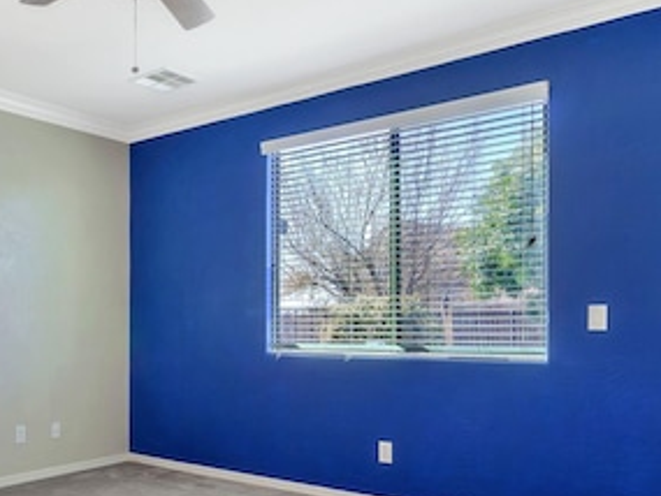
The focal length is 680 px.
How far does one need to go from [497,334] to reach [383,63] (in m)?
1.78

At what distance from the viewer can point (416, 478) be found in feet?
13.8

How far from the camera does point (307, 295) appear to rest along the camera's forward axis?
15.7 feet

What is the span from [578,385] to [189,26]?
2.66 meters

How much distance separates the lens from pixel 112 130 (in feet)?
17.9

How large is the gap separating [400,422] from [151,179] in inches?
110

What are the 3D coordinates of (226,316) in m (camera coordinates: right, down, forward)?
(-0.79, 0.52, 5.04)

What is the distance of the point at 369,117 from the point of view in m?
4.62

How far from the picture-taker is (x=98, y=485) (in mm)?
4403

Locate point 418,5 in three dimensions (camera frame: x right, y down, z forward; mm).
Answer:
(394, -1195, 3809)

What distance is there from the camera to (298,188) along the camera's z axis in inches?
193

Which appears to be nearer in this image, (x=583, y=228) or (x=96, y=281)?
(x=583, y=228)

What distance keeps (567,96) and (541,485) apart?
2.07m

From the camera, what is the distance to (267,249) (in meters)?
4.95

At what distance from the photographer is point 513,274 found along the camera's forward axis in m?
4.12

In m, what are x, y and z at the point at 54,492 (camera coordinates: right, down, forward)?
(-1.84, 1.64, 4.15)

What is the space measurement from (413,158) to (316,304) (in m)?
1.12

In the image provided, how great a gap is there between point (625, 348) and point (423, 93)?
1.83 metres

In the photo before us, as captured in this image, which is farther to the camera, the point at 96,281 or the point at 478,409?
the point at 96,281

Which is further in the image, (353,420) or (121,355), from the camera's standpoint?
(121,355)

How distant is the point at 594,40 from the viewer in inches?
159
